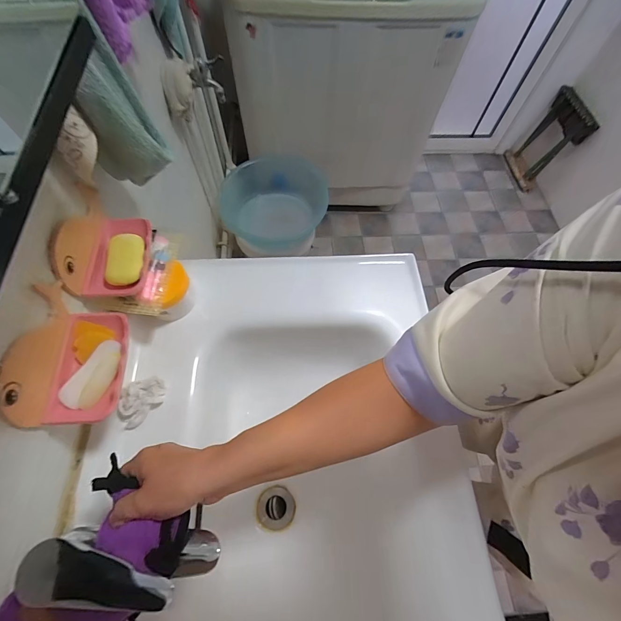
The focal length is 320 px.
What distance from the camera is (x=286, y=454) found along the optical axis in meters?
0.295

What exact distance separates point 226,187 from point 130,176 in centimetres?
74.1

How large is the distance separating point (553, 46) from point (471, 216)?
26.03 inches

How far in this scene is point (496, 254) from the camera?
1.500m

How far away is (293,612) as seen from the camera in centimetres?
43.5

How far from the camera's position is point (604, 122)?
1316 millimetres

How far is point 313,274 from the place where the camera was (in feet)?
1.860

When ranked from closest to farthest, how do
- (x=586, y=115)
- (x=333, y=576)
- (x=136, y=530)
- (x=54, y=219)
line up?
(x=136, y=530)
(x=54, y=219)
(x=333, y=576)
(x=586, y=115)

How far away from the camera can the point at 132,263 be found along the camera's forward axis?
42.3 cm

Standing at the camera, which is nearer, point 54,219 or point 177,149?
point 54,219

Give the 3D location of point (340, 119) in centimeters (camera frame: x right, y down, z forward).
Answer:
(9.4, -60.6, 101.1)

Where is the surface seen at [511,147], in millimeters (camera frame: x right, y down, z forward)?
(1024, -831, 1627)

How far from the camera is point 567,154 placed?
1.417m

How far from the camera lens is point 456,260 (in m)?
1.434

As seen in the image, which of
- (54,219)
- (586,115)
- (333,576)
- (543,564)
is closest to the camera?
(543,564)

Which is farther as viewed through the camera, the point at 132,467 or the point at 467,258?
the point at 467,258

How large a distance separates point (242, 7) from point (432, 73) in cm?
58.3

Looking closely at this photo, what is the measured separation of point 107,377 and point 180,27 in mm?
870

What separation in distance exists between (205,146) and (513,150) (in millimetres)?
1520

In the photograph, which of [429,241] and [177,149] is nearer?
[177,149]

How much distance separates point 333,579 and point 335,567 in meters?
0.013

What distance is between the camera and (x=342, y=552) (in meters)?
0.486

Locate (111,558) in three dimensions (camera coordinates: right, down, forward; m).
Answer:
(-0.160, 0.199, 0.257)
